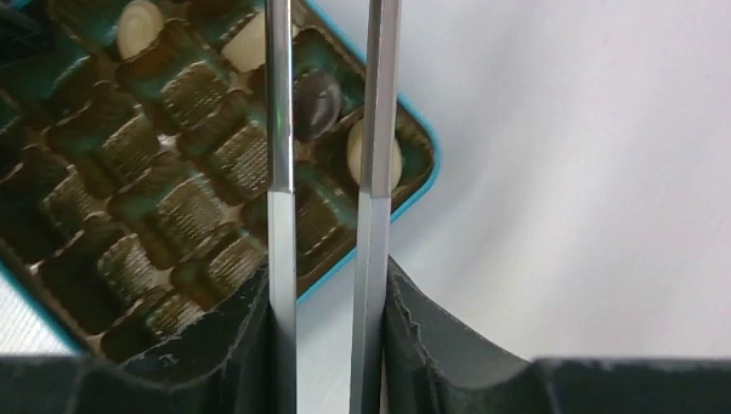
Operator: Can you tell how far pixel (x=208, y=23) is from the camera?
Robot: 0.260 metres
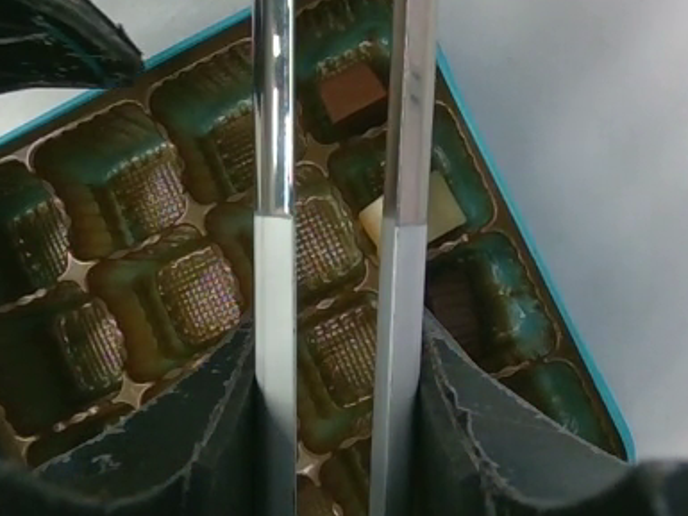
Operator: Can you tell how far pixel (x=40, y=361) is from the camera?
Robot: 0.254 metres
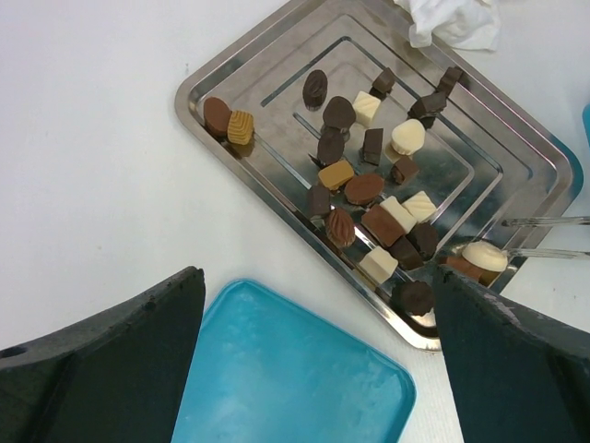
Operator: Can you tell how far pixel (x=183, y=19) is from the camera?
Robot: 0.422 metres
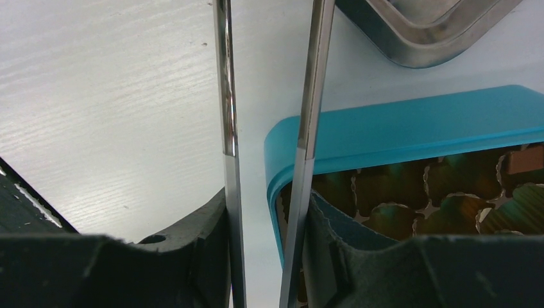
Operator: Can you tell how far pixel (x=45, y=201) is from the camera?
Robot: 0.210 metres
